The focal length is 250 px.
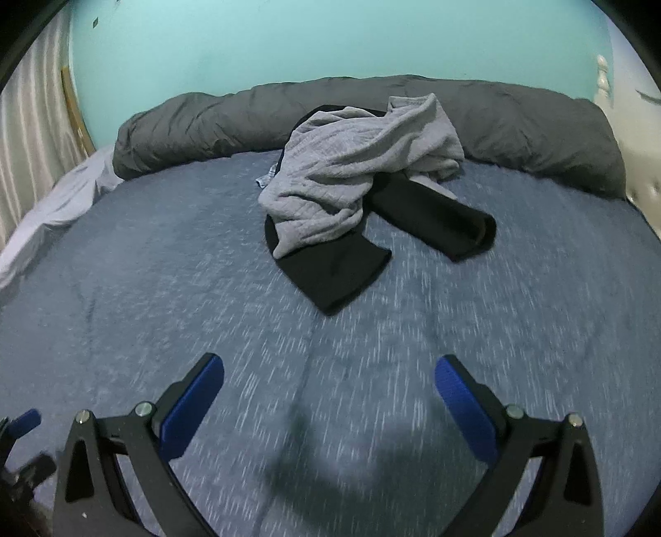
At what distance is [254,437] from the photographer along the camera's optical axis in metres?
0.167

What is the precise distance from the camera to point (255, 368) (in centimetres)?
21.0

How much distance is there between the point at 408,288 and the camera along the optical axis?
0.261 m

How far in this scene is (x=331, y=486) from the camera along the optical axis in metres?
0.138

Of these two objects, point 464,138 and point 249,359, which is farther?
point 464,138

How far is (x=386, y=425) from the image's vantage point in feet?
0.555

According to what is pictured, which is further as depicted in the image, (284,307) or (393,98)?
(393,98)

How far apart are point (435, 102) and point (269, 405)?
590 millimetres

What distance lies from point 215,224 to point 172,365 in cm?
24.6

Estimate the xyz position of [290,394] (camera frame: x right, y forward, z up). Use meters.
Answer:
(-0.033, 0.192, -0.091)

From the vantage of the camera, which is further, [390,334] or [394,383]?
[390,334]

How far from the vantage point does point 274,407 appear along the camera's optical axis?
0.607ft

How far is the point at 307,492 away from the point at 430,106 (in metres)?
0.604

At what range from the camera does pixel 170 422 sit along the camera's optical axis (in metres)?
0.062

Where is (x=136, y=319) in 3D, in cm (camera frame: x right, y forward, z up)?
(-24.6, 25.2, -4.6)

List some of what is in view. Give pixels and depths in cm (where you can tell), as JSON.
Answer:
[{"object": "wide blue-grey woven bed cover", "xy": [516, 331], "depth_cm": 20.8}, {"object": "pale grey knit garment", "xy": [351, 182], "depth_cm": 34.2}, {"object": "rolled dark grey duvet", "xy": [537, 120]}, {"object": "black garment", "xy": [334, 273], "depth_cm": 27.2}]

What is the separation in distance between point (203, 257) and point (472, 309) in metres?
0.343

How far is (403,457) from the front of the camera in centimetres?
14.9
